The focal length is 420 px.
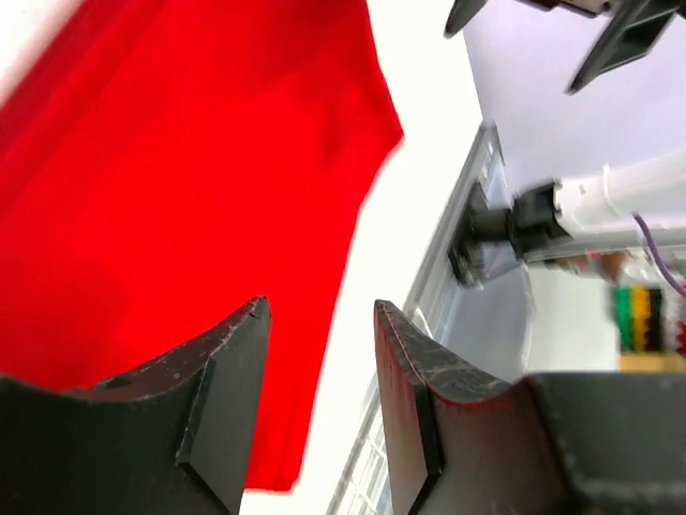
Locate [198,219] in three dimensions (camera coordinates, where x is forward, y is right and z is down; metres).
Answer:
(0.234, -0.076, -0.023)

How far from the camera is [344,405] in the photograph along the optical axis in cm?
37.7

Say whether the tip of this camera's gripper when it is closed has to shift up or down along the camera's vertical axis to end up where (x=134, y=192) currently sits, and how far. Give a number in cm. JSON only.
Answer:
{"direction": "up", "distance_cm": 5.0}

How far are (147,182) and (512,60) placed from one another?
2.481ft

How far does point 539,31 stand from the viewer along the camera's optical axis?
705 millimetres

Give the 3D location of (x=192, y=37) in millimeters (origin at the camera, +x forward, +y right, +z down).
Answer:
(239, -81, -128)

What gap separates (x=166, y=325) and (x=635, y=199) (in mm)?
552

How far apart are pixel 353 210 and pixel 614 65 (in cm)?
21.6

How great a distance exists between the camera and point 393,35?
489 mm

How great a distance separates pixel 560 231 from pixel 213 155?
51.4 cm

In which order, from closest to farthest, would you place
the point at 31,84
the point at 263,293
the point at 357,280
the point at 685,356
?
the point at 31,84 < the point at 263,293 < the point at 357,280 < the point at 685,356

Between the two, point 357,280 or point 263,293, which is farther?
point 357,280

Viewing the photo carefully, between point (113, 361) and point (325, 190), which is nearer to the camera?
point (113, 361)

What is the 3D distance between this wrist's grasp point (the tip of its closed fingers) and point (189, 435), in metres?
0.078

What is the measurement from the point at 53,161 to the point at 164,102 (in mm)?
68

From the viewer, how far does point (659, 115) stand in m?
0.713

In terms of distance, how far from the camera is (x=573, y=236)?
586 mm

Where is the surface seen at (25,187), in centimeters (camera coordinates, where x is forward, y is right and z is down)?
(16.5, -12.3, -2.9)

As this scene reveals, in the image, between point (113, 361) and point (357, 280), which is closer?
point (113, 361)

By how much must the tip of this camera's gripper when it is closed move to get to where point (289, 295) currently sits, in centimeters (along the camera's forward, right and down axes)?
(15.9, -2.7, 0.8)

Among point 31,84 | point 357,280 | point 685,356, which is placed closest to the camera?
point 31,84

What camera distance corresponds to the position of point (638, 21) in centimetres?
22.1

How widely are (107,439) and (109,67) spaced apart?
20.1 centimetres

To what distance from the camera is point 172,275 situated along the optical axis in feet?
0.722

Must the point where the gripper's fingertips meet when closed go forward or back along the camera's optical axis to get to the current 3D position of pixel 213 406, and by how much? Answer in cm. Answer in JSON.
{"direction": "back", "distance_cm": 6.0}

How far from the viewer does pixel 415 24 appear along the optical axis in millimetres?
548

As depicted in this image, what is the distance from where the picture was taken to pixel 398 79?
496mm
